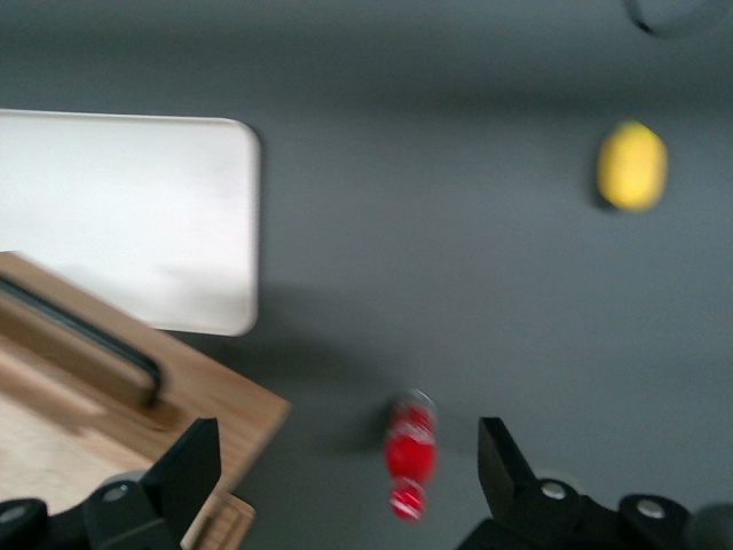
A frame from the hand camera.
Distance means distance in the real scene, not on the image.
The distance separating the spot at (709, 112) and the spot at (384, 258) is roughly 15.4 inches.
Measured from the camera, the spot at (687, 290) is 20.2 inches away.
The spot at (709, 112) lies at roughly 18.8 inches from the camera.
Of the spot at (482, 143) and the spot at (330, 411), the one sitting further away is the spot at (330, 411).
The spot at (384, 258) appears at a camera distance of 21.2 inches.
